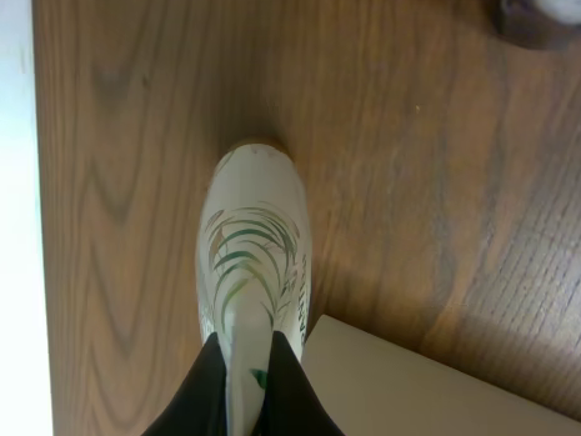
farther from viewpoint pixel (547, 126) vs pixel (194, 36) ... pixel (194, 36)
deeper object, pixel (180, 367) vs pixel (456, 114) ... pixel (180, 367)
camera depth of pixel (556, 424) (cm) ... 23.1
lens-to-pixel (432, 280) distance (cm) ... 24.2
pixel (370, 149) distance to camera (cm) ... 23.1
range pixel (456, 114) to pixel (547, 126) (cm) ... 3.9
